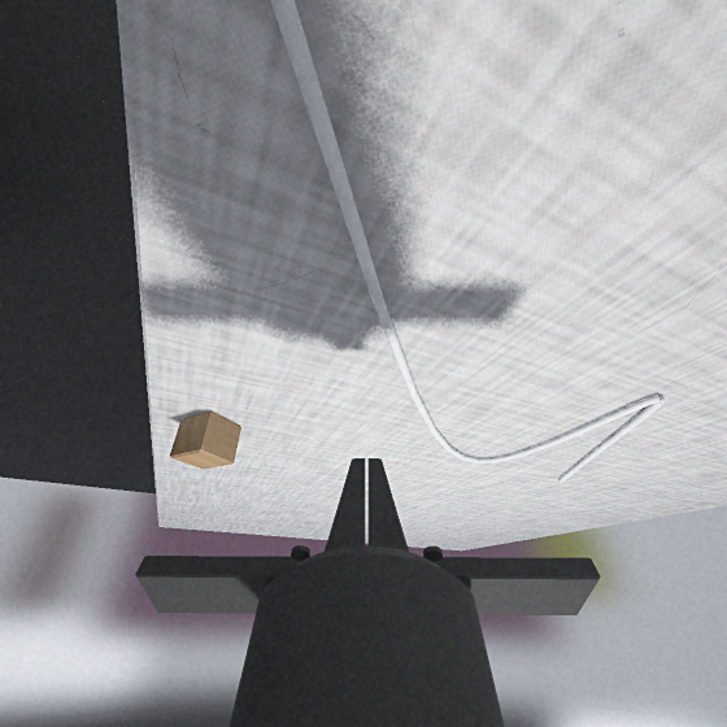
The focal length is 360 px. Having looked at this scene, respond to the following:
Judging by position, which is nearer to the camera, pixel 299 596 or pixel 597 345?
pixel 299 596

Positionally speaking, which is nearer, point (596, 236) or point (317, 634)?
point (317, 634)

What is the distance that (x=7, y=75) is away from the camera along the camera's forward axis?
0.807m

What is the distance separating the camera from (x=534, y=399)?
21.0cm

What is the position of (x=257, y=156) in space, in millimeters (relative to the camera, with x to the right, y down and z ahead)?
(-29, -56, 98)

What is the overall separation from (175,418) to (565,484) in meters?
0.352

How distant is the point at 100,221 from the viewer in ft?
3.653

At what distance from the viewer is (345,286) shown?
137 mm

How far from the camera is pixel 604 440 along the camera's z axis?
26.1cm

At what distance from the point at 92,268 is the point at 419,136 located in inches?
60.87

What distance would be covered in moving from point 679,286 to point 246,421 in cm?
23.3

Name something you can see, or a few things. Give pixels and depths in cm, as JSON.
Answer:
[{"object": "cube", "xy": [205, 440], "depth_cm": 21.7}]

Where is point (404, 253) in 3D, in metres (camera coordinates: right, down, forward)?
(0.014, -0.038, 0.124)

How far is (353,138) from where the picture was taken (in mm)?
94

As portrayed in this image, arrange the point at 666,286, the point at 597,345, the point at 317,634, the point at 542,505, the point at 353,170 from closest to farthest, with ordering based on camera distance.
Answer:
1. the point at 317,634
2. the point at 353,170
3. the point at 666,286
4. the point at 597,345
5. the point at 542,505

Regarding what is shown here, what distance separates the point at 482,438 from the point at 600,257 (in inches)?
6.39

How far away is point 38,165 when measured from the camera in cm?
97.3

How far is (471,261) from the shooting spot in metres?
0.127
